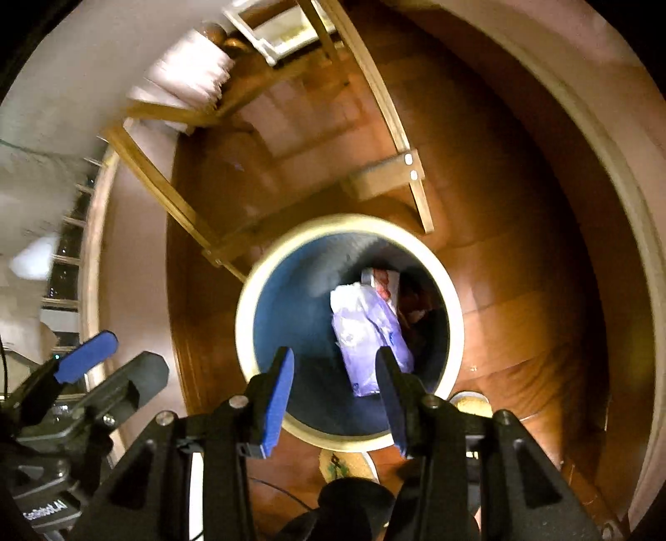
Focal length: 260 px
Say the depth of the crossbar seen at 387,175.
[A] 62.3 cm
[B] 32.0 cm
[B] 32.0 cm
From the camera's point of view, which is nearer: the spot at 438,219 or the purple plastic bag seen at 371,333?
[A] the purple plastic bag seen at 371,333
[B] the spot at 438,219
[A] the purple plastic bag seen at 371,333
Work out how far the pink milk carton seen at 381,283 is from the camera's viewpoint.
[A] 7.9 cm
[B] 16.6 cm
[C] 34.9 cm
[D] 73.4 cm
[C] 34.9 cm
